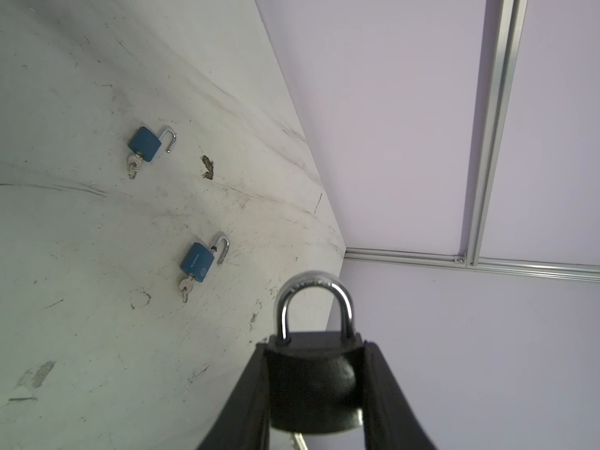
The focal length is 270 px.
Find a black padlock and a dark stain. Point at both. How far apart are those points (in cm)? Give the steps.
Black padlock: at (315, 363), depth ≈ 8.2 cm
Dark stain: at (206, 160), depth ≈ 36.8 cm
Difference across the image ≈ 18.4 cm
Depth difference = 36.8 − 8.2 = 28.6 cm
Distance = √(difference across the image² + depth difference²) = √(18.4² + 28.6²) = 34.0 cm
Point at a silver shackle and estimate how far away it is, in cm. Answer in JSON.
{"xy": [310, 278], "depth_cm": 8.8}
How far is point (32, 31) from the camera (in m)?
0.21
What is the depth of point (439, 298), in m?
0.79
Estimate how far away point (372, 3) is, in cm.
43.6
